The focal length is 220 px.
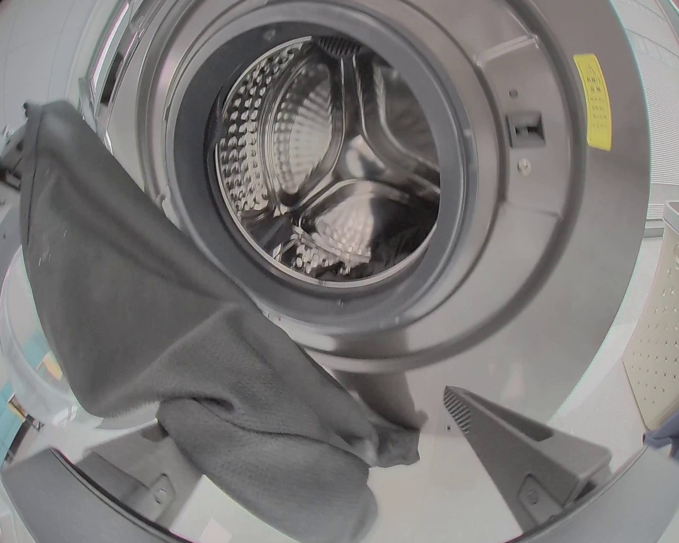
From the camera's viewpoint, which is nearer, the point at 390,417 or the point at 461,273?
the point at 461,273

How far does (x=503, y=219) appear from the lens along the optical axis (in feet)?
0.376

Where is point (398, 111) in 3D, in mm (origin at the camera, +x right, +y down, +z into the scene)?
(104, -286, 324)

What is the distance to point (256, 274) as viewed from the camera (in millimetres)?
304

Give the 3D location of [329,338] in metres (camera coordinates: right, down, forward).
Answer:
(-0.012, 0.082, 0.254)

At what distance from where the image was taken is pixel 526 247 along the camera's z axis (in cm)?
11.5

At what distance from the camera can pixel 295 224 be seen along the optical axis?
1.787 ft

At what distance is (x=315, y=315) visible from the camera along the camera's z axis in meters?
0.255

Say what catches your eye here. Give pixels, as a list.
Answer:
- cloth (190, 352)

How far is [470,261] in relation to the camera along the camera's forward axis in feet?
0.454

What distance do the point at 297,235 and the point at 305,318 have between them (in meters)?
0.341

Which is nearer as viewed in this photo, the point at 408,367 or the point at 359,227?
the point at 408,367

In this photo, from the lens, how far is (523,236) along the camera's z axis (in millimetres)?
113

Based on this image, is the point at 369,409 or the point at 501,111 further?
the point at 369,409

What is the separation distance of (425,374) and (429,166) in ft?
1.139

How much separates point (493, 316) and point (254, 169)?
20.79 inches

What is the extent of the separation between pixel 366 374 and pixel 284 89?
563 millimetres

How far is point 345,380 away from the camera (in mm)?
292
